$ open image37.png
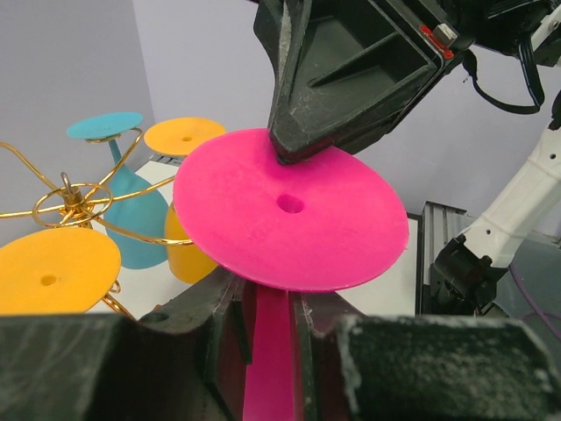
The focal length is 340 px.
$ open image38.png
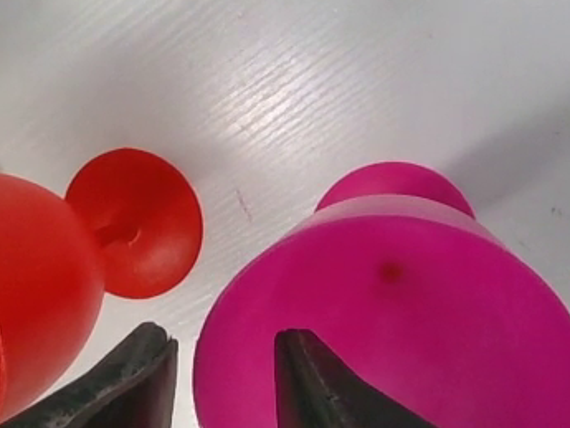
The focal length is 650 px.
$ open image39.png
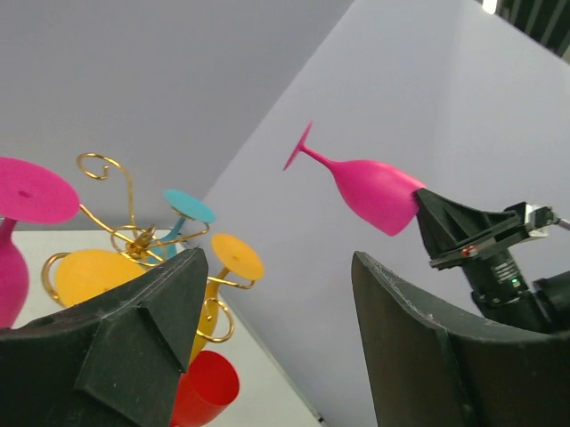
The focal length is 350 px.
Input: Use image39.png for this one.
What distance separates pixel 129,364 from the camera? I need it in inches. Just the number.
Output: 3.1
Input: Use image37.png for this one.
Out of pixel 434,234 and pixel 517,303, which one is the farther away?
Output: pixel 434,234
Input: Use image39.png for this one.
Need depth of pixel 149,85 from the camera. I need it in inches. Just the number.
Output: 26.1
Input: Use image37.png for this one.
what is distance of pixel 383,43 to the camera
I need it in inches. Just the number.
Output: 5.8
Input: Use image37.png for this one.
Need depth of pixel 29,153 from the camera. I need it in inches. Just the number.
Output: 24.3
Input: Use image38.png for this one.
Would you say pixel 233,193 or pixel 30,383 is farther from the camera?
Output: pixel 233,193
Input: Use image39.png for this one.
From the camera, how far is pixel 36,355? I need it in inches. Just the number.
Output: 2.0
